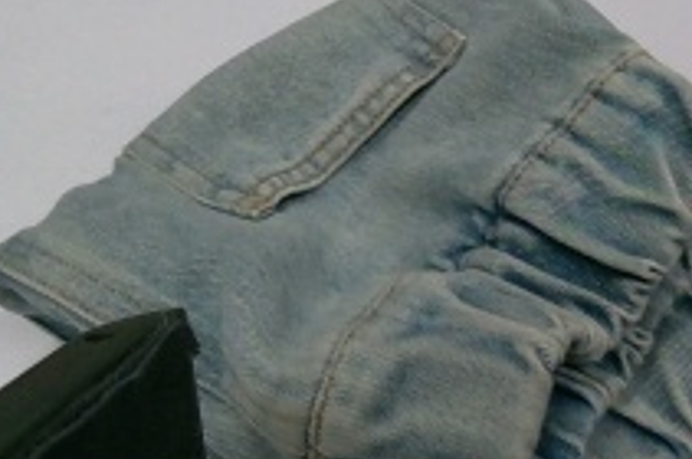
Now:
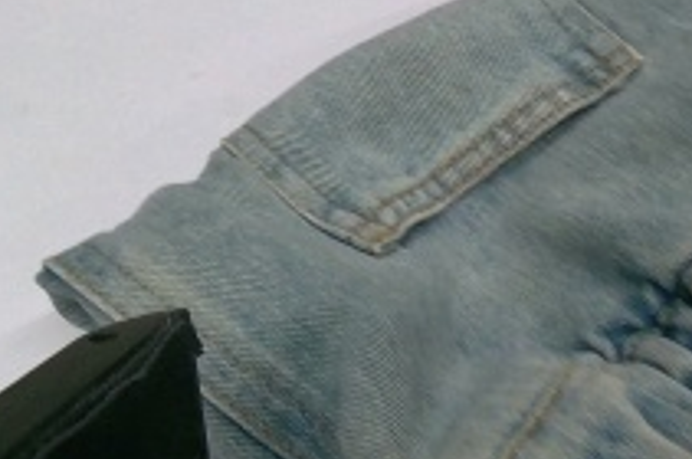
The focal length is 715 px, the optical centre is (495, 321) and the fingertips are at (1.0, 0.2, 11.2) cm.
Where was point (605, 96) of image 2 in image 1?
[440, 74]
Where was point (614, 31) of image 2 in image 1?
[444, 20]
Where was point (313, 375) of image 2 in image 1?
[201, 308]
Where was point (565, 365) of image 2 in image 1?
[402, 274]
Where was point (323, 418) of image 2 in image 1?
[211, 339]
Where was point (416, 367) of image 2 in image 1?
[285, 293]
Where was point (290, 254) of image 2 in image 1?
[177, 220]
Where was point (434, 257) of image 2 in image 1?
[308, 219]
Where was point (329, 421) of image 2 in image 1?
[216, 340]
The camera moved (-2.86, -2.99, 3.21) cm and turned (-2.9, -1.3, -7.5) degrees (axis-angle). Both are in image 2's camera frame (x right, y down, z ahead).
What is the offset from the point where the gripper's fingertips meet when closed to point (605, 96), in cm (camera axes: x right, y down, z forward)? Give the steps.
In image 1: (440, 74)
Lens distortion: small
Corrected for the turn = (440, 74) rotated by (2.9, 1.3, 7.5) degrees = (491, 29)
Parallax in x = 491 - 605 = -114 px
Pixels from centre = 491 - 495 = -4 px
Depth = (focal length · move right - pixels from centre · move ahead) / parallax = (715 · (-2.86) - (-4) · 3.21) / (-114) = (-2044.9 - (-12.84)) / (-114) = -2032.06 / (-114) = 17.8 cm
Right of the camera = (x - centre x) · depth / focal length = (605 - 495) · 17.8 / 715 = 2.7 cm
Down from the camera = (y - centre y) · depth / focal length = (96 - 321) · 17.8 / 715 = -5.6 cm
From the fingertips = (right, down, depth) - fingertips = (2.7, -5.6, 17.8) - (1.0, 0.2, 11.2) = (1.7, -5.8, 6.6) cm
Is that point where the fingertips would close? no
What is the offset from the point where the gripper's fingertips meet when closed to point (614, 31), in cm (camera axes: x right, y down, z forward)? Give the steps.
In image 1: (444, 20)
Lens distortion: small
Corrected for the turn = (444, 20) rotated by (2.9, 1.3, 7.5) degrees = (502, -26)
Parallax in x = 502 - 614 = -112 px
Pixels from centre = 502 - 495 = 7 px
Depth = (focal length · move right - pixels from centre · move ahead) / parallax = (715 · (-2.86) - 7 · 3.21) / (-112) = (-2044.9 - 22.47) / (-112) = -2067.37 / (-112) = 18.5 cm
Right of the camera = (x - centre x) · depth / focal length = (614 - 495) · 18.5 / 715 = 3.1 cm
Down from the camera = (y - centre y) · depth / focal length = (31 - 321) · 18.5 / 715 = -7.5 cm
From the fingertips = (right, down, depth) - fingertips = (3.1, -7.5, 18.5) - (1.0, 0.2, 11.2) = (2.1, -7.7, 7.3) cm
Is that point where the fingertips would close? no
